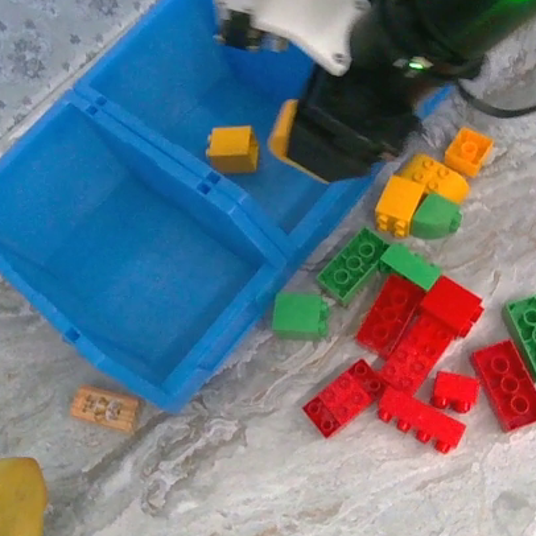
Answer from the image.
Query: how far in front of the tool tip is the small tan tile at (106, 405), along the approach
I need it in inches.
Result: About 11.4 in.
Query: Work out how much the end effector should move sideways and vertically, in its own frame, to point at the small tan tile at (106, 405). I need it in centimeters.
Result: Go 16.6 cm to the left and 21.1 cm down.
